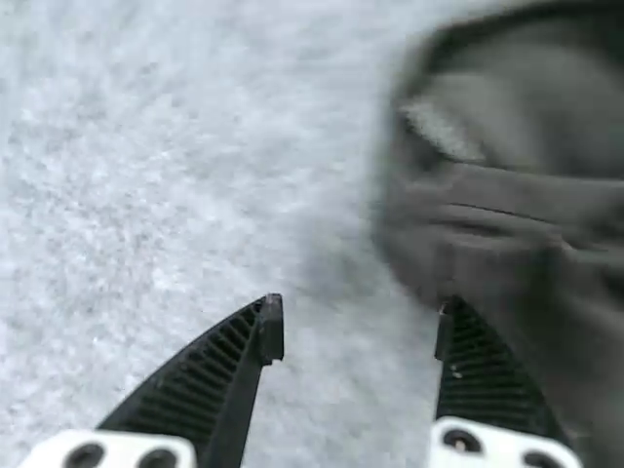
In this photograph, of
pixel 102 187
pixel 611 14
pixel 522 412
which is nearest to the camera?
pixel 522 412

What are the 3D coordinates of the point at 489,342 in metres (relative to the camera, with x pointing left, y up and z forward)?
(-0.043, -0.026, 0.103)

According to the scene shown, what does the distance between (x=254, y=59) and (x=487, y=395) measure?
0.10 metres

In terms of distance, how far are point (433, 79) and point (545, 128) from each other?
1.32 inches

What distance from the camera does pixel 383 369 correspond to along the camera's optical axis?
6.18 inches

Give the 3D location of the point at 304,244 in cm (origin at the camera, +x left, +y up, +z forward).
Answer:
(-0.1, -0.5, 13.9)

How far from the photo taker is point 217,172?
131 mm

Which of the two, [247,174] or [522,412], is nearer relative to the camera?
[522,412]

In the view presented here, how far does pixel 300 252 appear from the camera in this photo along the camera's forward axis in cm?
14.0

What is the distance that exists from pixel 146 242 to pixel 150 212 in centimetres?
1.0

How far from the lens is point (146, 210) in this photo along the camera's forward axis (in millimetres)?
136

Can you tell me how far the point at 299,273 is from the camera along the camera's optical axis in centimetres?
14.2

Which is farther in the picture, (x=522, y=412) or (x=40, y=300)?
(x=40, y=300)

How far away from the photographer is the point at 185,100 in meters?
0.12

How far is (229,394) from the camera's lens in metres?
0.09

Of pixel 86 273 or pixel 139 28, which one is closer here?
pixel 139 28

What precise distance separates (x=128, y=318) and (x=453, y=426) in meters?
0.11

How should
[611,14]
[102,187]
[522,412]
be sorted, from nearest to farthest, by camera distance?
[522,412], [611,14], [102,187]

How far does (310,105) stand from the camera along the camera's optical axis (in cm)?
12.4

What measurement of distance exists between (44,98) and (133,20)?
3.5 centimetres

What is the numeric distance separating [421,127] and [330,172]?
0.03 m

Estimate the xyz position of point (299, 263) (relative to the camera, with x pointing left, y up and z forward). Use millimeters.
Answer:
(1, -11, 141)

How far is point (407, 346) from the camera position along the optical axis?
0.15m
